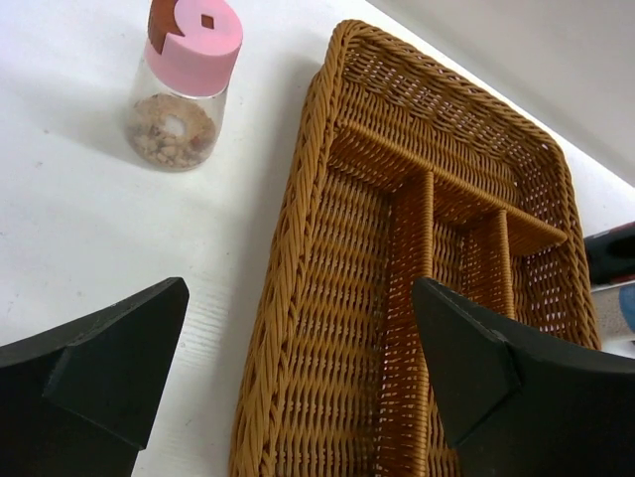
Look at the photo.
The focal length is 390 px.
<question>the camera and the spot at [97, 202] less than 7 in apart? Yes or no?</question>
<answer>No</answer>
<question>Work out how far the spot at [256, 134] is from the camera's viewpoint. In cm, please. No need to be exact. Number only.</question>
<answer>32</answer>
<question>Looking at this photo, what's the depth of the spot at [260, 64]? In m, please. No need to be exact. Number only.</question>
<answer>0.35</answer>
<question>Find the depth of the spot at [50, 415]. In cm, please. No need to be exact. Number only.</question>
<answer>7</answer>
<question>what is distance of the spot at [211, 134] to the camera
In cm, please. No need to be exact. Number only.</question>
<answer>26</answer>
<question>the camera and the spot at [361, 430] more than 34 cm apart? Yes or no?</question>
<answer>No</answer>
